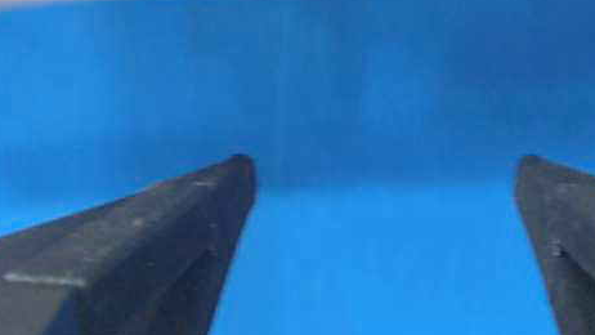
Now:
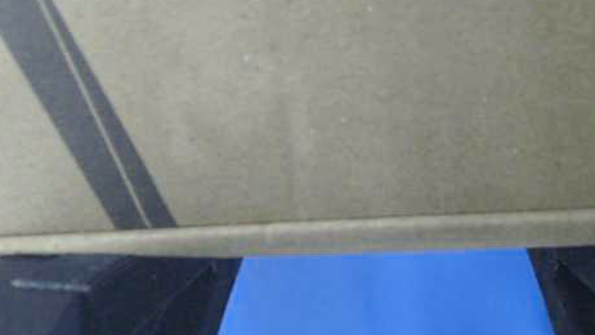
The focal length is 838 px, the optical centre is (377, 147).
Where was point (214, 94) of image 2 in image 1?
out of view
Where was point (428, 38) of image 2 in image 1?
out of view
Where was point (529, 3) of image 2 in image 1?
out of view
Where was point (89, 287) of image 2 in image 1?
on the gripper
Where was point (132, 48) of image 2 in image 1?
out of view
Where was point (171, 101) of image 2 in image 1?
out of view
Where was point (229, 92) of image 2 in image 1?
out of view
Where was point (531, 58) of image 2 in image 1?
out of view
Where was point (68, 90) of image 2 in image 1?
out of view
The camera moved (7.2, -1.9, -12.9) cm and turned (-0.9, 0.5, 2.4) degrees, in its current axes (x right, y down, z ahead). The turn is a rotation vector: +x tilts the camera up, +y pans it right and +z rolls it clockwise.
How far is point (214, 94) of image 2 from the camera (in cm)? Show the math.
Same point in image 1: out of view, so can't triangulate
Depth by eye ~ 9.8 cm
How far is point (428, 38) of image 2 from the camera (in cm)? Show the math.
Same point in image 1: out of view, so can't triangulate
Depth by eye ~ 9.4 cm
